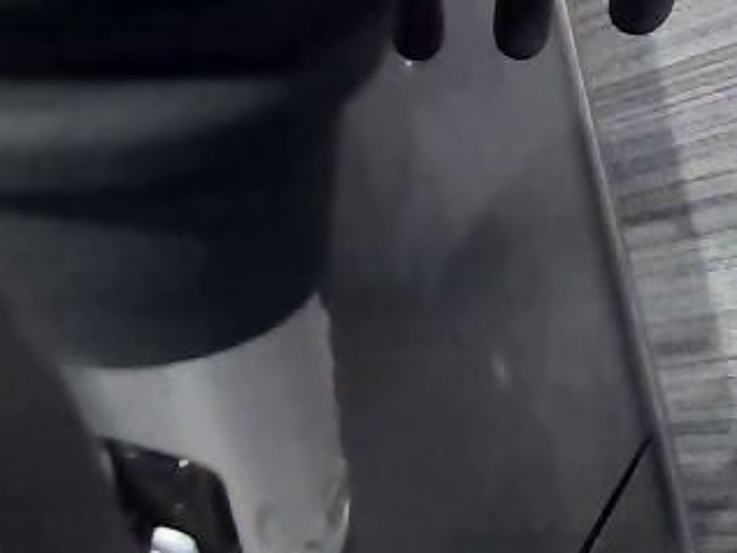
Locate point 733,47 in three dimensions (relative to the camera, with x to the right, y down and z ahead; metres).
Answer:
(0.310, -0.194, 0.566)

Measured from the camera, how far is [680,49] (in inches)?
23.21

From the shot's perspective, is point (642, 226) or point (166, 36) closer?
point (166, 36)

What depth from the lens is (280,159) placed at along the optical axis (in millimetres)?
64

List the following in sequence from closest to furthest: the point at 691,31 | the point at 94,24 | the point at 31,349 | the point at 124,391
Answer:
the point at 94,24, the point at 124,391, the point at 31,349, the point at 691,31

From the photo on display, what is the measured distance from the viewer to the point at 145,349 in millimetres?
70

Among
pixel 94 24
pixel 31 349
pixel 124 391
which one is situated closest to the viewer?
pixel 94 24

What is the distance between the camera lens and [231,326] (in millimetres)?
72

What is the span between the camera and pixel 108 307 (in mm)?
68

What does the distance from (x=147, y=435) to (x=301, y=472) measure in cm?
1.9

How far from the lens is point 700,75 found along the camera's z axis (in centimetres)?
58.2

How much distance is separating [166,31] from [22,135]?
1.4 centimetres

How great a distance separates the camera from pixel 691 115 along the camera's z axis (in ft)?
1.93

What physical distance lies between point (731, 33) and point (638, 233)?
7.37 inches

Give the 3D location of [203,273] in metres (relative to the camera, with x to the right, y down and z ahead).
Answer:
(-0.015, 0.000, 0.067)

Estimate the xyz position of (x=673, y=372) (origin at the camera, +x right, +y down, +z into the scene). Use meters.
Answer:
(0.270, 0.085, 0.616)

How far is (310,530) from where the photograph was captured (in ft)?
0.29

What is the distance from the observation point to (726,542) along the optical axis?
0.60 metres

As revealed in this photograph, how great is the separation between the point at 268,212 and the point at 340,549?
5.3 centimetres

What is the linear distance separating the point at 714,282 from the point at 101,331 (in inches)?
24.14

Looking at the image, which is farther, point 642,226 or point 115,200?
point 642,226

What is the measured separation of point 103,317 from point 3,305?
59 mm
